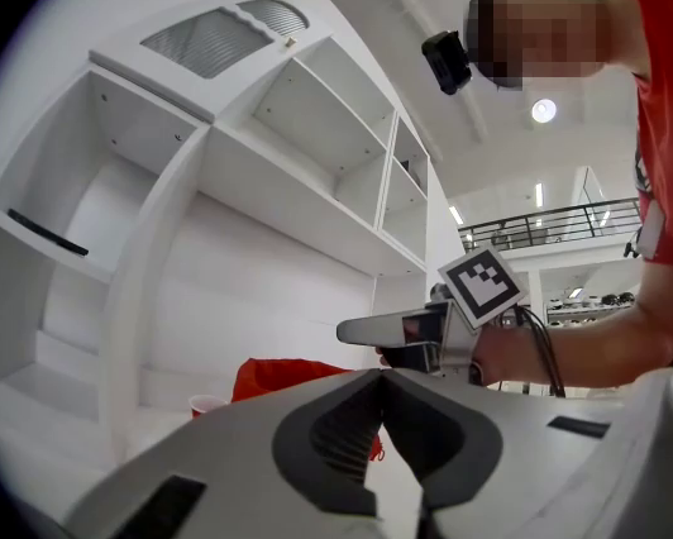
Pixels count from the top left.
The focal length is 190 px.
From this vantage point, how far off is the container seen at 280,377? 0.268 m
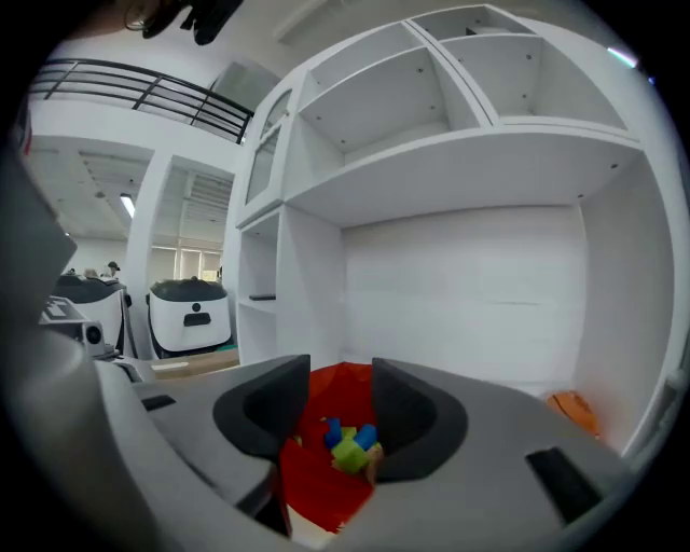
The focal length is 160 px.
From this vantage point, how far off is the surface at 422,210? 0.352 m
